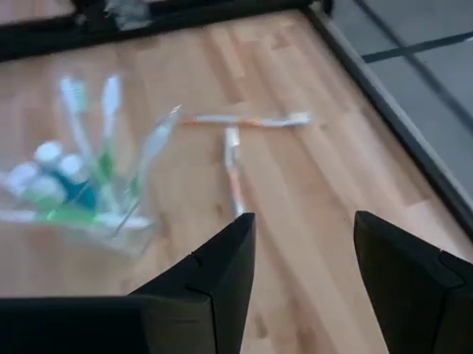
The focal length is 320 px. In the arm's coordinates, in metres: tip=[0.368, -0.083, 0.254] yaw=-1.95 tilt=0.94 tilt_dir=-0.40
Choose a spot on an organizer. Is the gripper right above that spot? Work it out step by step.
Organizer: pixel (75, 187)
Where the gripper would land: (283, 333)
Gap right in the image ≈ -0.208 m
Gap up in the image ≈ 0.117 m
Image right, in the arm's axes = (cos(yaw), sin(yaw)) = (cos(-1.95), sin(-1.95)) = (-0.370, -0.929)
Image up, in the arm's axes = (-sin(yaw), cos(yaw)) = (0.929, -0.370)
Move = gap right × image right + gap up × image up = -0.208 × (-0.370, -0.929) + 0.117 × (0.929, -0.370) = (0.186, 0.150) m
New position = tip + move = (0.368, -0.083) + (0.186, 0.150) = (0.554, 0.067) m
Length of the move = √(0.186² + 0.150²) = 0.239 m
Lined up (within 0.02 m)? 0.239 ≥ 0.02, so no
